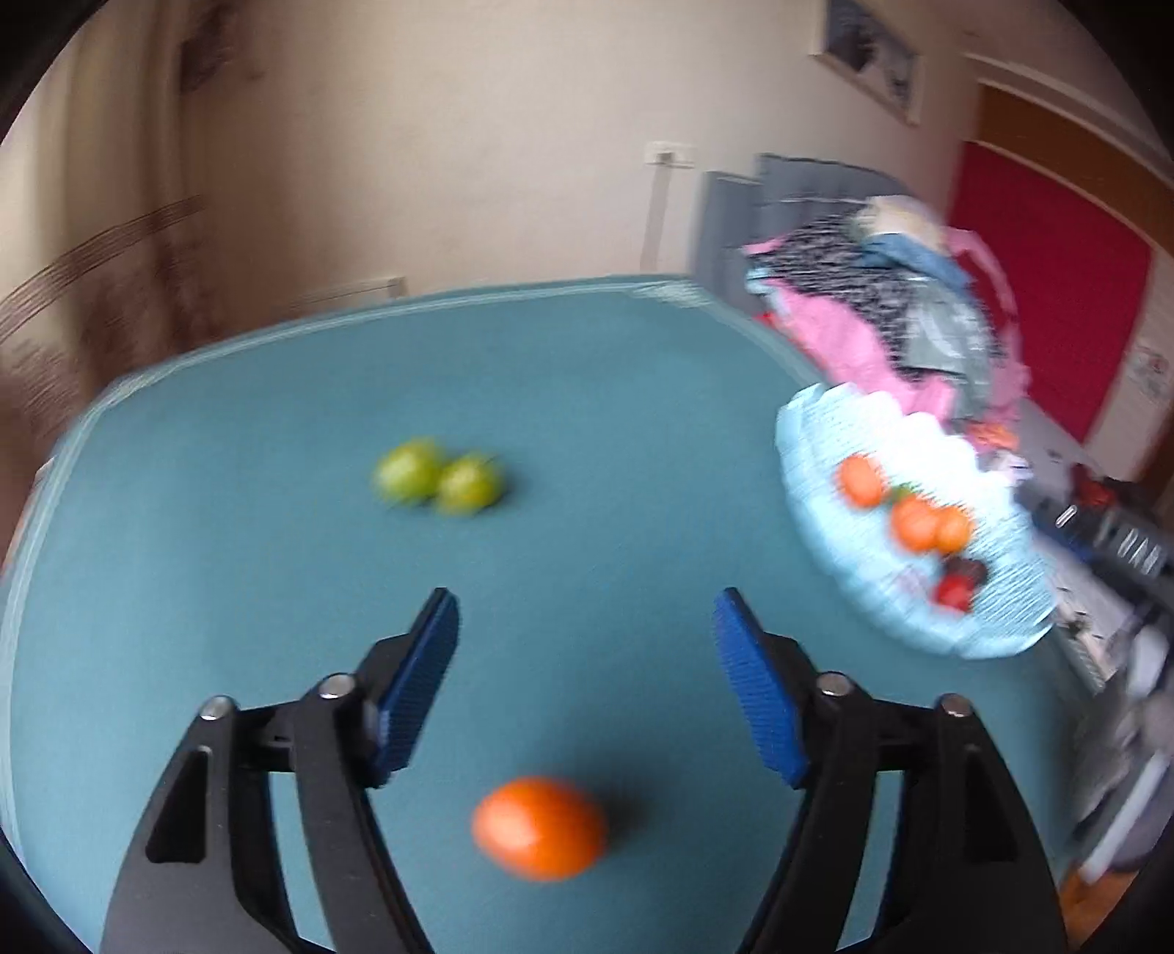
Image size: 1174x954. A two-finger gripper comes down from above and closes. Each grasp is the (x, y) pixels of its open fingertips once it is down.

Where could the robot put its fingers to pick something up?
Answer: [[419, 542], [450, 444]]

